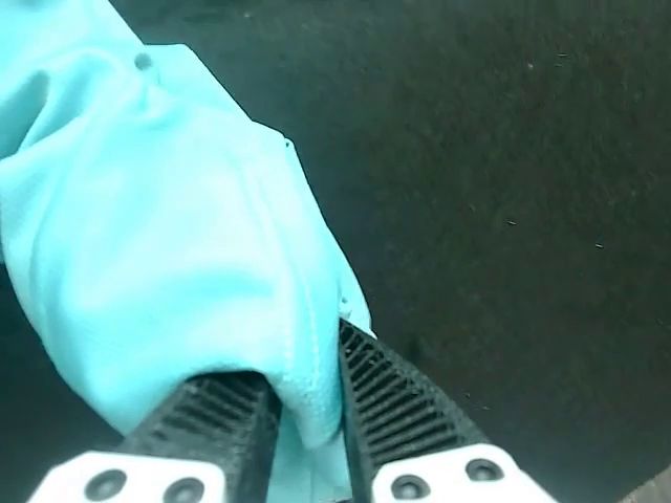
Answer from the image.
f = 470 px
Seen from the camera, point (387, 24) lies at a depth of 23.1 centimeters.
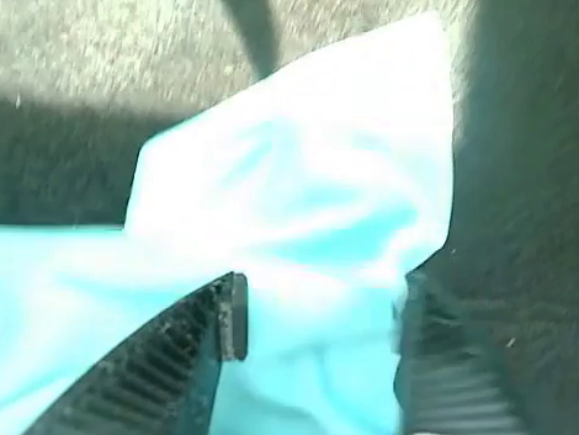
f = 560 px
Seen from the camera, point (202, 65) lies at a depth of 17.5 centimeters.
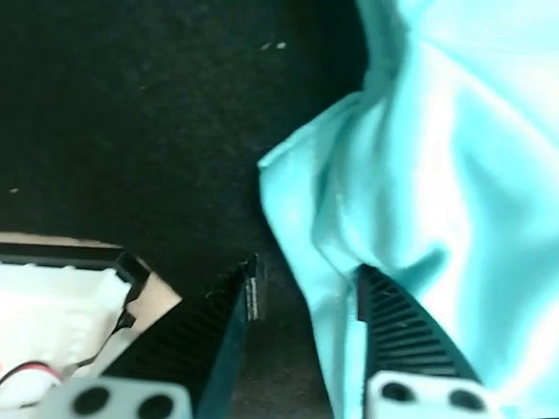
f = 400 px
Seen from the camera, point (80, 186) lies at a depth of 13.3 centimeters.
